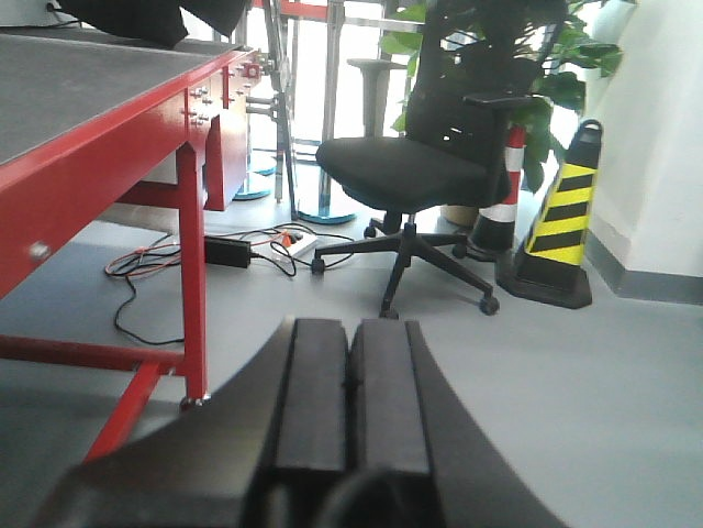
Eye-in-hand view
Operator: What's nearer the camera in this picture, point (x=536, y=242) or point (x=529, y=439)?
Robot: point (x=529, y=439)
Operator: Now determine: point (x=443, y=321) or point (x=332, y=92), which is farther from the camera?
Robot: point (x=332, y=92)
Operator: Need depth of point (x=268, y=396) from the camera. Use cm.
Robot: ~9 cm
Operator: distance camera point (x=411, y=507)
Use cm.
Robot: ~7 cm
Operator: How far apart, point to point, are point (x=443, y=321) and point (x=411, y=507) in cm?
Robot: ~170 cm
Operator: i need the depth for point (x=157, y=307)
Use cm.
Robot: ~168 cm
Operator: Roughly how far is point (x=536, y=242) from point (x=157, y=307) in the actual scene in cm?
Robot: ~128 cm
